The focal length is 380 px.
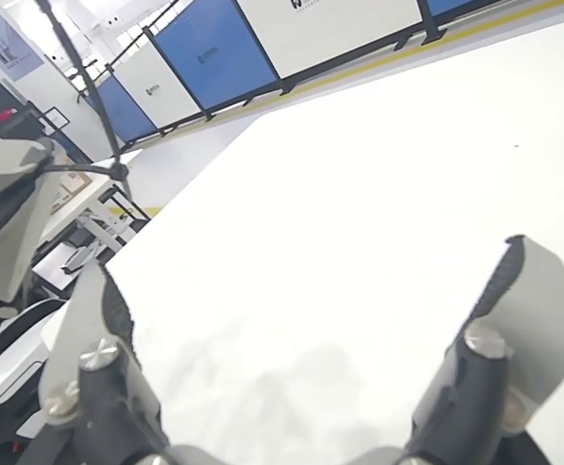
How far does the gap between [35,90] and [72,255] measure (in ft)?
10.629

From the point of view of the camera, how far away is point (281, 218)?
0.411 m

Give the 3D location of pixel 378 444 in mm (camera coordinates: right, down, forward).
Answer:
(52, 110, 178)

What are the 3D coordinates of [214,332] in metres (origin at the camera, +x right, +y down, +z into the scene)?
(-0.059, 0.091, 0.324)

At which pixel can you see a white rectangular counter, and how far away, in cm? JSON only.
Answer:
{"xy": [455, 149], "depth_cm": 32.7}

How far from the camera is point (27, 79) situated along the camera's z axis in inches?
188.65

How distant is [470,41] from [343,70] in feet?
3.422

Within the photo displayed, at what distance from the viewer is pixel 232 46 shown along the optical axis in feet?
10.858

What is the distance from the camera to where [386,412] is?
18.8 centimetres

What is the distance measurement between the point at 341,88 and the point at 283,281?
8.315ft

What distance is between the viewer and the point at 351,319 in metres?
0.250

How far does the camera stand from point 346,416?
19.9cm

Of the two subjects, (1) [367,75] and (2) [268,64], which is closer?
(1) [367,75]

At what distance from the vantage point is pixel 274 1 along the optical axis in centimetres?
275.5

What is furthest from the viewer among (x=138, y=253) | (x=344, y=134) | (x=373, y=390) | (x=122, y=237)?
(x=122, y=237)

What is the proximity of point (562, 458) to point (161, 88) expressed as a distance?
15.560 ft

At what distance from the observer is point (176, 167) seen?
3.406 metres

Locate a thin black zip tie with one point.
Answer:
(86, 165)

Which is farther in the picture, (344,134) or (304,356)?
(344,134)
